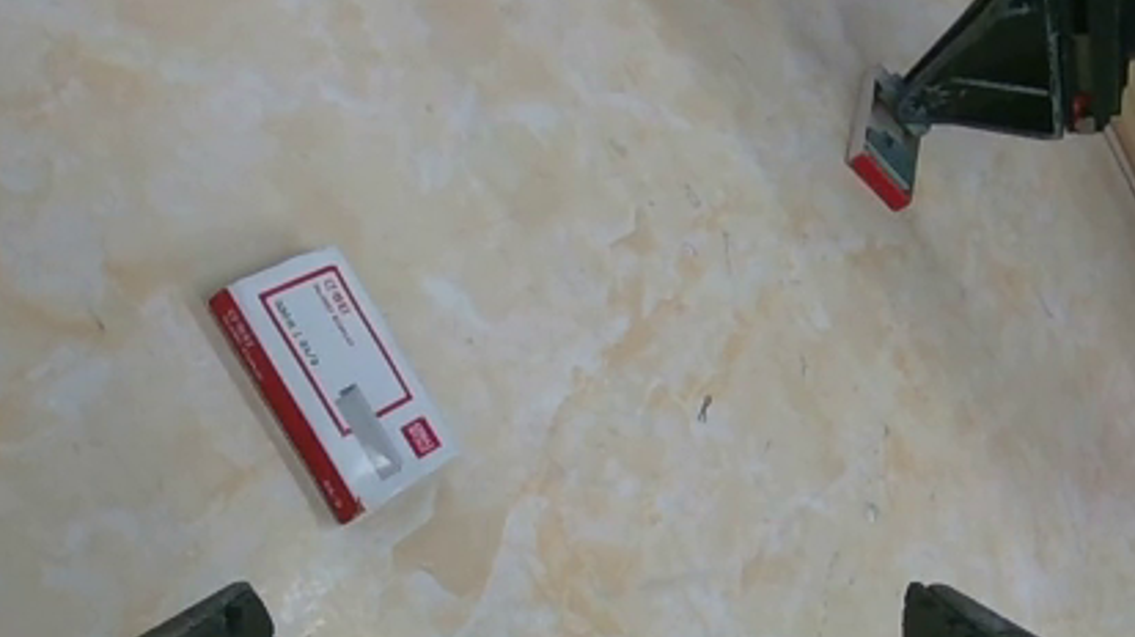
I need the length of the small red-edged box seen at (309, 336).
around 6.7 centimeters

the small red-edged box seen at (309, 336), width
around 3.8 centimeters

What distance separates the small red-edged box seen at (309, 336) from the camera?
around 28.3 centimeters

